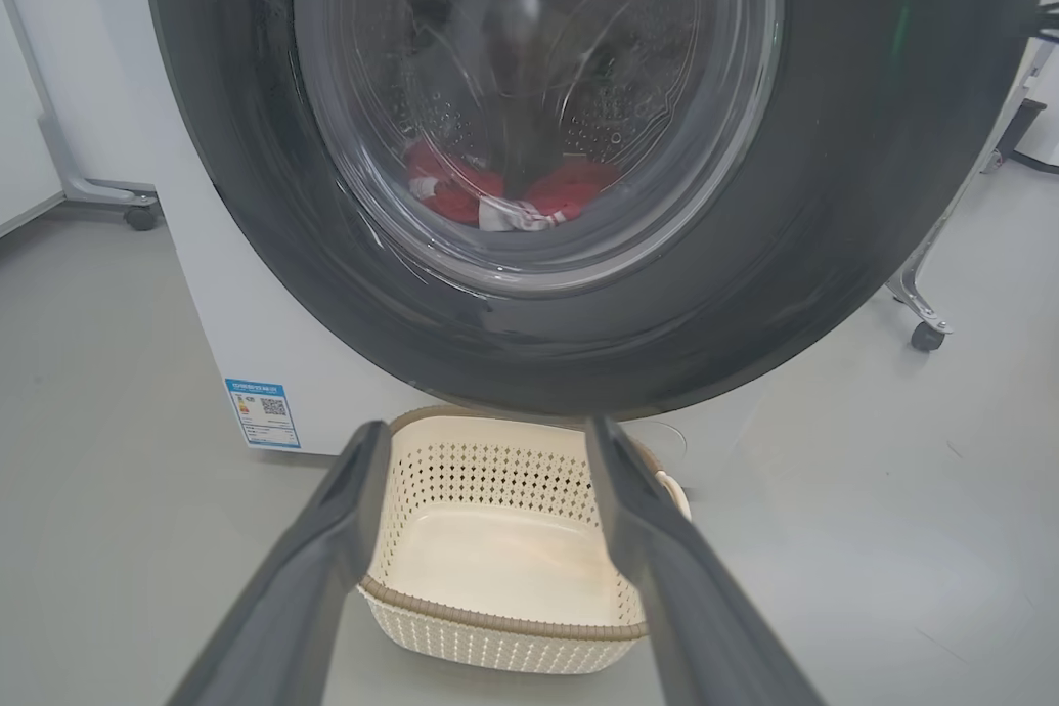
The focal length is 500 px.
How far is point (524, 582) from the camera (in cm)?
52.6
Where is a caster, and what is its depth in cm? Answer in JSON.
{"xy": [926, 339], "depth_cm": 94.0}
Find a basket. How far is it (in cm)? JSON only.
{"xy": [494, 589], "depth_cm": 51.7}
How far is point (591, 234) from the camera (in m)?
0.42
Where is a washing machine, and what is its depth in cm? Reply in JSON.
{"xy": [540, 201], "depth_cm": 44.8}
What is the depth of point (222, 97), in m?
0.34
